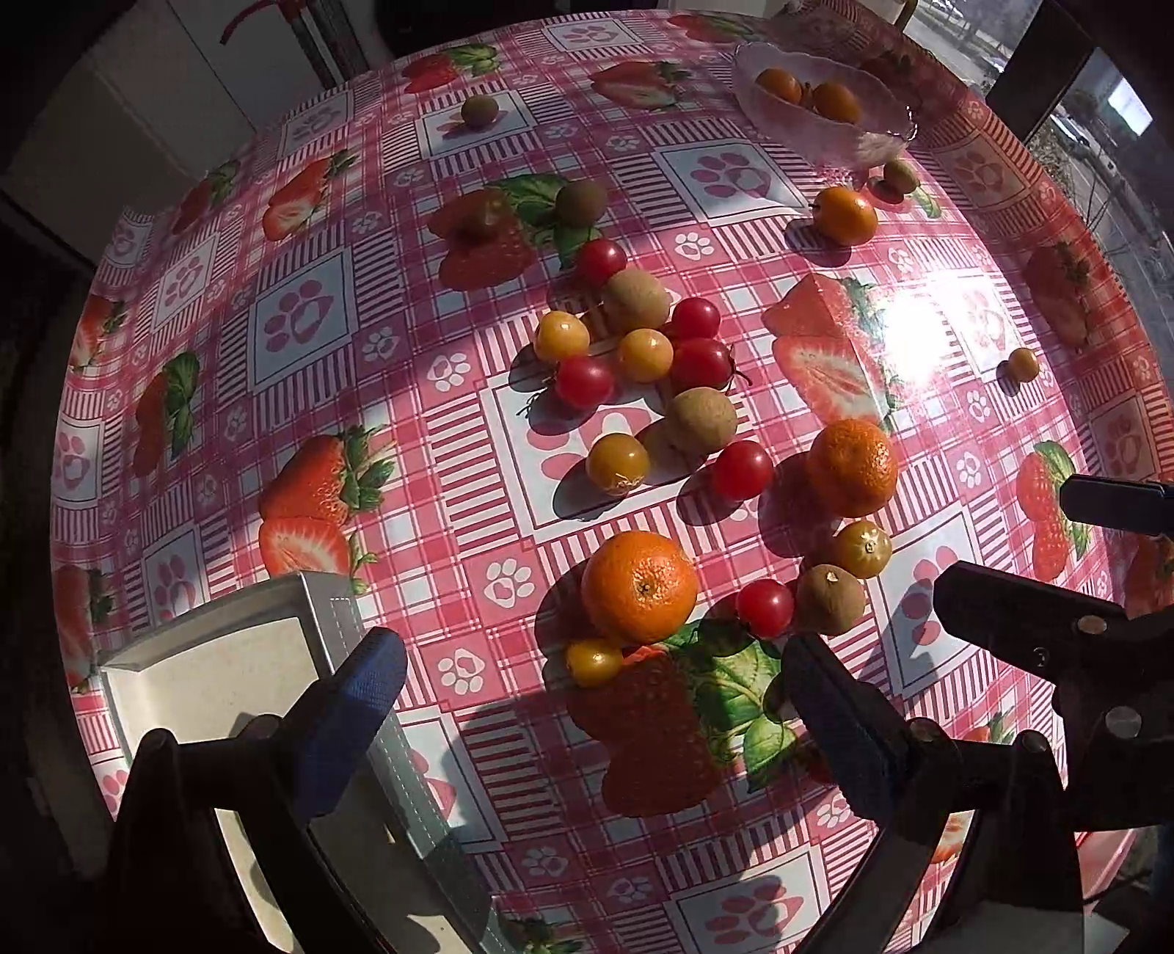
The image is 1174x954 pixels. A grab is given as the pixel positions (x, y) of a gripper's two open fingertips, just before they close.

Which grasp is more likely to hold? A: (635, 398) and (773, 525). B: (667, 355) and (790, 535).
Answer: A

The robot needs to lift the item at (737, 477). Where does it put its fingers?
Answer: [[674, 489], [753, 411]]

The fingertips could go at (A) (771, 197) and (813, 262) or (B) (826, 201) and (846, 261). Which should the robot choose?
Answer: B

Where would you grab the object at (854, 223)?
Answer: [[805, 197], [867, 264]]

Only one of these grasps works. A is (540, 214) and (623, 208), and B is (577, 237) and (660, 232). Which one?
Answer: A

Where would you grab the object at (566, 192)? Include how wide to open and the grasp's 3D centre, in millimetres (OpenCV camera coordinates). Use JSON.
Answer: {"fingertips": [[542, 219], [622, 214]], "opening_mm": 40, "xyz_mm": [-4, -142, 194]}

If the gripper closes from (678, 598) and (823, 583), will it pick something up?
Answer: No

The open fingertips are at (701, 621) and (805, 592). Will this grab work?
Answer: No

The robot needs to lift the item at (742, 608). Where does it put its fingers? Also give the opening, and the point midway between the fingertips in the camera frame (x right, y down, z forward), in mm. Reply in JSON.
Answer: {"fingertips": [[741, 662], [768, 551]], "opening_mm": 44, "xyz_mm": [63, 41, 163]}

